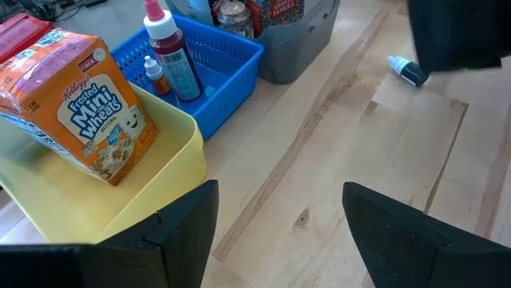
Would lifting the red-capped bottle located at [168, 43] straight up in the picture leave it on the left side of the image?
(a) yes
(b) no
a
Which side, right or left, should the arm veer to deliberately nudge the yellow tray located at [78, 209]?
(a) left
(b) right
a
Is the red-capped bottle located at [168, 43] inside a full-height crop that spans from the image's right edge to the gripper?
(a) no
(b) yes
a
